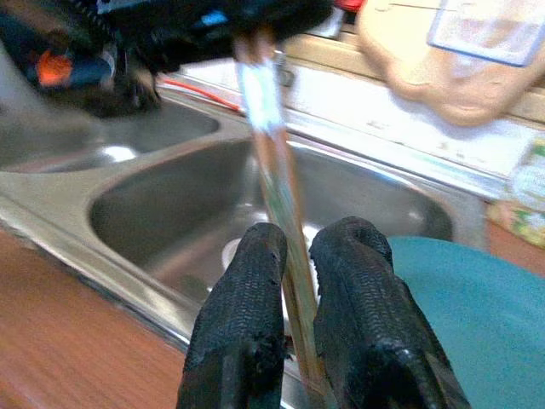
<question>what is distance of pixel (136,48) to the camera
I need it in cm. Round it. Answer in JSON.</question>
<answer>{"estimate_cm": 12}</answer>
<question>Find the depth of pixel (422,206). I need it in cm. Round it. Answer in JSON.</question>
<answer>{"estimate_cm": 47}</answer>
<question>Is pixel (495,219) nearer to the point the photo was taken from than pixel (119,291)? Answer in JSON.</question>
<answer>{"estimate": false}</answer>
